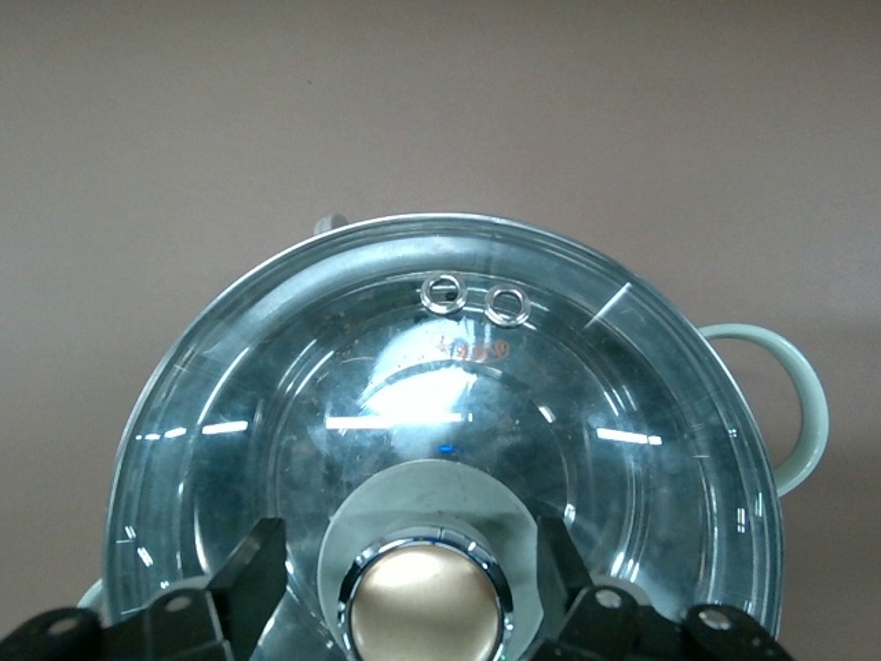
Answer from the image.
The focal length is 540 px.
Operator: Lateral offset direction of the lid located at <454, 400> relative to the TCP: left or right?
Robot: Right.
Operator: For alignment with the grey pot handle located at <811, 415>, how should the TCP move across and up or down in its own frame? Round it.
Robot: 15 cm to the right; 3 cm up.
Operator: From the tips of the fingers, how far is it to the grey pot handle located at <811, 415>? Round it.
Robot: 16 cm.
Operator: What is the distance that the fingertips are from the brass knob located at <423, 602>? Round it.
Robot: 3 cm.
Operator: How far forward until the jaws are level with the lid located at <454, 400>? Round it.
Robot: 6 cm.
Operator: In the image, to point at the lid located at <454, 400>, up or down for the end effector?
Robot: Up.
